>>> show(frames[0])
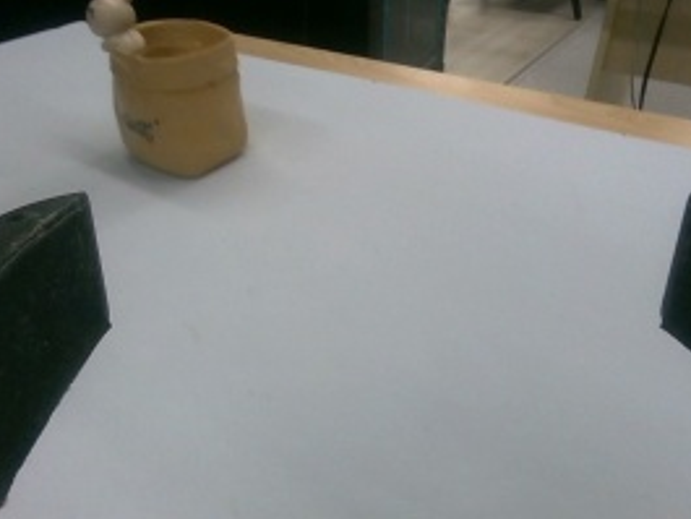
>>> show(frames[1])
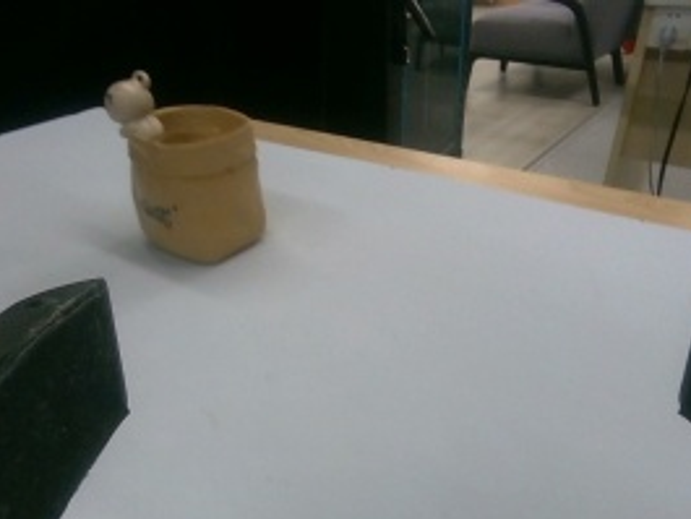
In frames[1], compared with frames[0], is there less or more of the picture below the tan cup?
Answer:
less
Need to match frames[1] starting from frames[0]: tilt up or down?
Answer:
up
